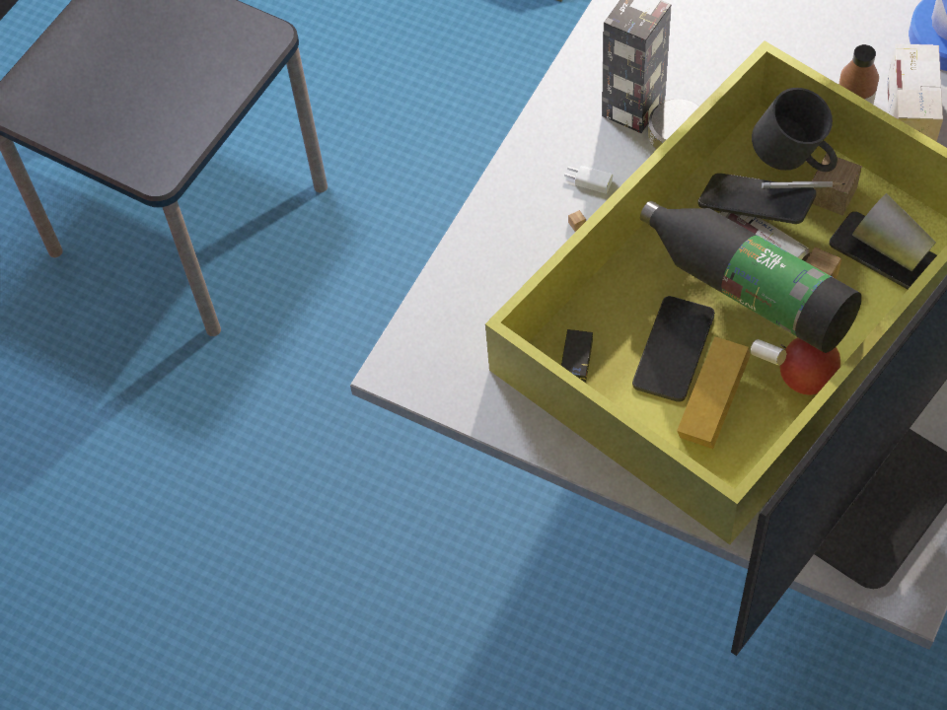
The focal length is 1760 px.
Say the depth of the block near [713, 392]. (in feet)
That's 7.4ft.
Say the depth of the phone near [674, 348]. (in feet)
That's 7.7ft.
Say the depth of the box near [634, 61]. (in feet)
That's 7.9ft.
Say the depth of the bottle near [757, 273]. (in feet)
That's 7.3ft.
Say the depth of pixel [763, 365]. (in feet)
That's 7.7ft.
